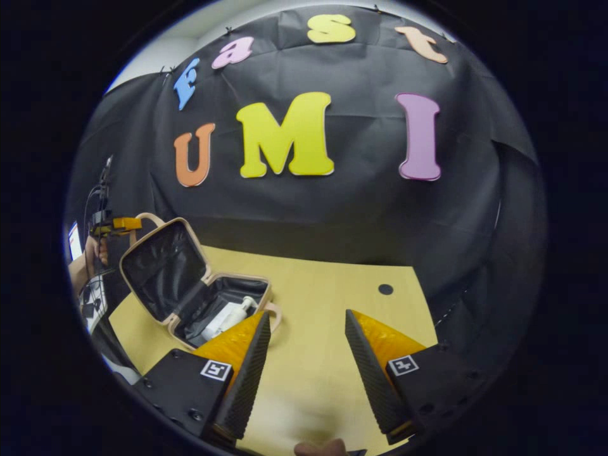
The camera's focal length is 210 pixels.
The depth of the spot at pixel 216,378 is 5.7 centimetres.
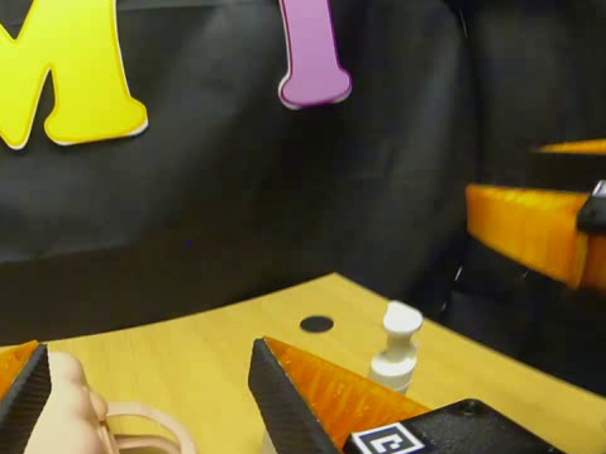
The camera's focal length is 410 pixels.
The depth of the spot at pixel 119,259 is 49.1 centimetres.
